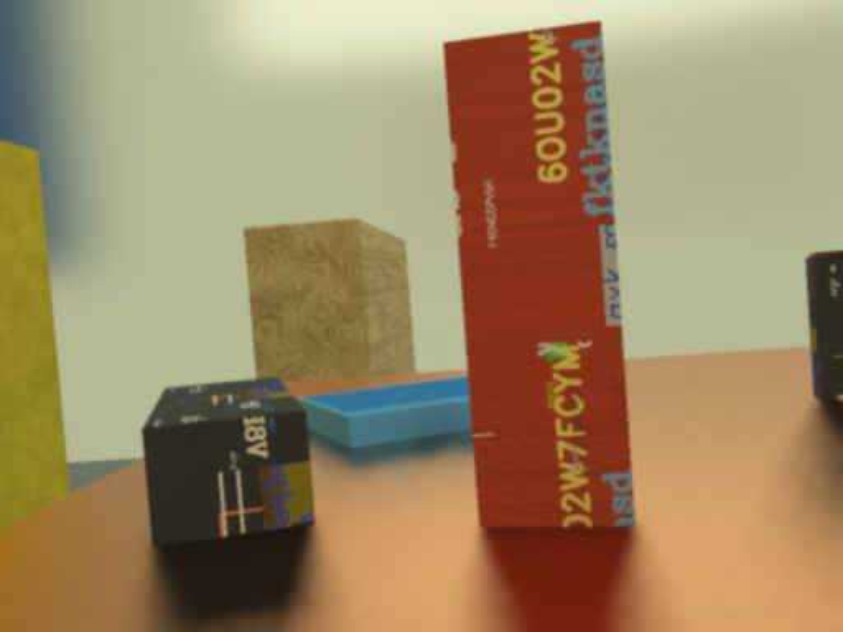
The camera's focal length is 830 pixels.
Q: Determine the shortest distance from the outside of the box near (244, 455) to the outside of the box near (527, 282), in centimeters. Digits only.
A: 7.9
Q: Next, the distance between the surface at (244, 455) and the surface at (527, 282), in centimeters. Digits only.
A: 15.1
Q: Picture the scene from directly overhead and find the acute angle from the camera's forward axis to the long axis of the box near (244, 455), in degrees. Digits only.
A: 14
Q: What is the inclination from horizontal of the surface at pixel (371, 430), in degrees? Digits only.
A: 90
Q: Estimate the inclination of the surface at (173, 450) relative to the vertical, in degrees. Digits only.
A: 0
